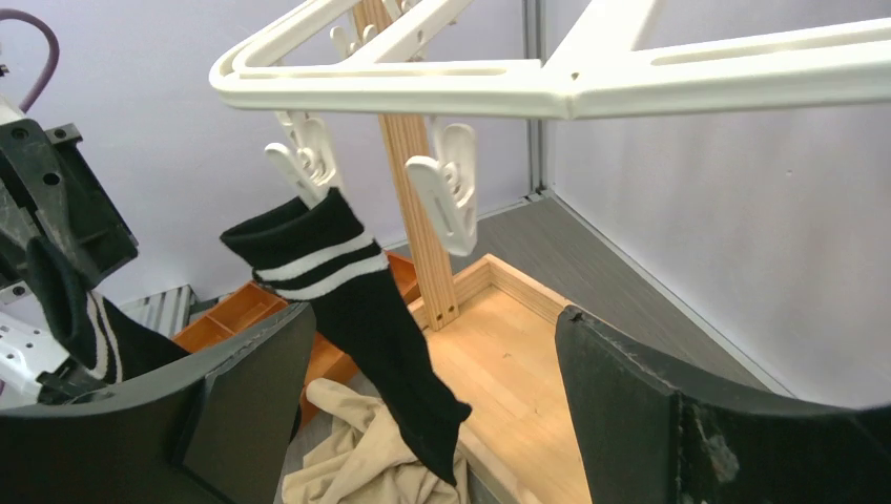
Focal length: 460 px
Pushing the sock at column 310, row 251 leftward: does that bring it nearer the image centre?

No

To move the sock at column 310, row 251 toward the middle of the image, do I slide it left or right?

Right

